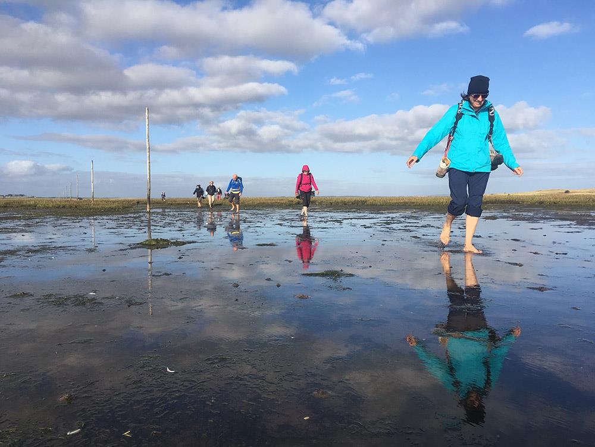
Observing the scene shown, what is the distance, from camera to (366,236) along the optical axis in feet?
36.5

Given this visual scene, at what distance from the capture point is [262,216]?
903 inches

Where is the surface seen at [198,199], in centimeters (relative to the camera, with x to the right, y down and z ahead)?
(-971, -236, 3775)

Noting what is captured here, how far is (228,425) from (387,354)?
131 cm

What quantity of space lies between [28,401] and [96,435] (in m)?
0.62

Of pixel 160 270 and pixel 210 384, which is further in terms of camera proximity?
pixel 160 270

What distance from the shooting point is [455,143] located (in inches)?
308

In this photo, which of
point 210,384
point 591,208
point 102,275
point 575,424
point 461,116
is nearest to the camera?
point 575,424

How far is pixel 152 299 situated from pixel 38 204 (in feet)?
147

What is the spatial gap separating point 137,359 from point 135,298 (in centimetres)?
182

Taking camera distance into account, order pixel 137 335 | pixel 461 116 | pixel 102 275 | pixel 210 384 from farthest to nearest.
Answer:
pixel 461 116 > pixel 102 275 > pixel 137 335 > pixel 210 384

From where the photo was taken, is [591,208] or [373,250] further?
[591,208]

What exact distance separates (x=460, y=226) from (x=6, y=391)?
15.4 metres

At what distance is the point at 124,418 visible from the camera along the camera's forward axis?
2.02 metres

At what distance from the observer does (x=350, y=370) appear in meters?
2.56

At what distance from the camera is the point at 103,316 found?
3.73 meters

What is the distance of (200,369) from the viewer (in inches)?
102

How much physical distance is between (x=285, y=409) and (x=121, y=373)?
117cm

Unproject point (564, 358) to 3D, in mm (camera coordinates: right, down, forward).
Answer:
(1871, 945, 2699)

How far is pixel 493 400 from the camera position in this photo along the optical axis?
2.14 m

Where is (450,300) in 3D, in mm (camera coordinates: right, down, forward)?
(1694, 849, 4273)

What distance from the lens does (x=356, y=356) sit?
277 centimetres
